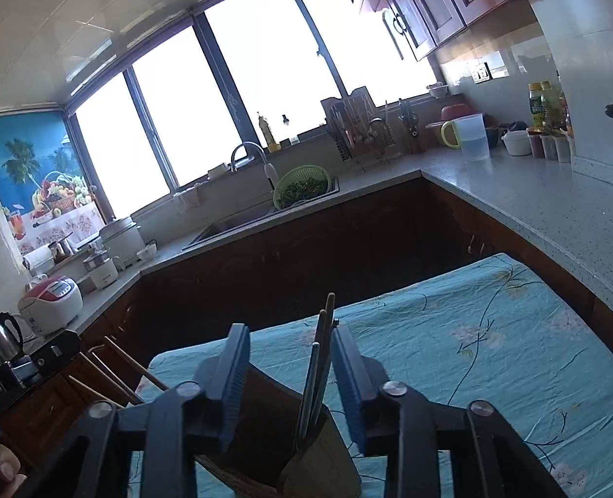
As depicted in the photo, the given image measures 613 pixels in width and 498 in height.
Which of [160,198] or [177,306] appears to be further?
[160,198]

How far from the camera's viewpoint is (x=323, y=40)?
1.565 meters

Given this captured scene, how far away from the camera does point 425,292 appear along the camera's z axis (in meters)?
0.487

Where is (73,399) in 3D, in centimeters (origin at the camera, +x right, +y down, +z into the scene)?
(-87.2, 57.2, 77.3)

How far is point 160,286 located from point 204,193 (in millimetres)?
681

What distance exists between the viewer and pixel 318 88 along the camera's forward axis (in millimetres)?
1686

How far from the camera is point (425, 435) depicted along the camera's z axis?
0.191 ft

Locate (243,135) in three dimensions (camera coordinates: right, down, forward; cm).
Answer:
(-39.4, -73.3, 181.1)

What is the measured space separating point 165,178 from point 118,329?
119.6cm

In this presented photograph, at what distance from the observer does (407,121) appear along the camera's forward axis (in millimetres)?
1399

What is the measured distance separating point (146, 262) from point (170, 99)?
3.804 feet

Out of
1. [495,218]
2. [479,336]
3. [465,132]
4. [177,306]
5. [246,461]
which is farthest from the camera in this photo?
[177,306]

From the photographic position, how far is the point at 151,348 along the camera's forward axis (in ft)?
4.252

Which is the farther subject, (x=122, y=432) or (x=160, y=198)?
(x=160, y=198)

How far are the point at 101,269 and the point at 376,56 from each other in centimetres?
205.7

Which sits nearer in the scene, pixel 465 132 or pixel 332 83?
pixel 465 132

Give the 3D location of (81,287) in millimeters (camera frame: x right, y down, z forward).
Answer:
(-1299, 222, 1381)

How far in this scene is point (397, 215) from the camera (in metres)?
1.204

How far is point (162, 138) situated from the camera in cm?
187.3

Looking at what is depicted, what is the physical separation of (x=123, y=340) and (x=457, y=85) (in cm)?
228.3

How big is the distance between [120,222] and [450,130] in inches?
72.99

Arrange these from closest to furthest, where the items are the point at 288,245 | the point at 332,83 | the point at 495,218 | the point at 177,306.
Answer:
the point at 495,218 → the point at 288,245 → the point at 177,306 → the point at 332,83

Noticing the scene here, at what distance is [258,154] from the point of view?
1.704 m
